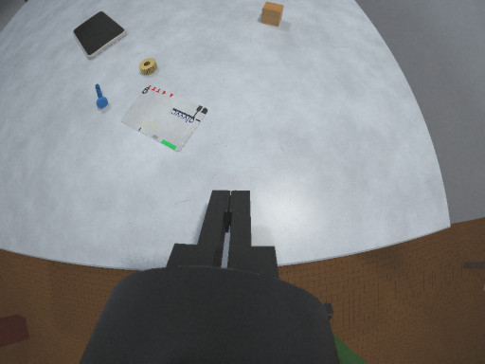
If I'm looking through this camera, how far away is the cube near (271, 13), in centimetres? 23.4 centimetres
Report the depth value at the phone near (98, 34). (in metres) 0.245 metres
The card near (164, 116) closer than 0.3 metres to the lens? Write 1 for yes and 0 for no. 1
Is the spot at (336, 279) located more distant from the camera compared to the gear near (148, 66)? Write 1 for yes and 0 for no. 1
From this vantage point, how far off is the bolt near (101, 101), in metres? 0.203 metres
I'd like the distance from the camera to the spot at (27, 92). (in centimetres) 22.9 centimetres
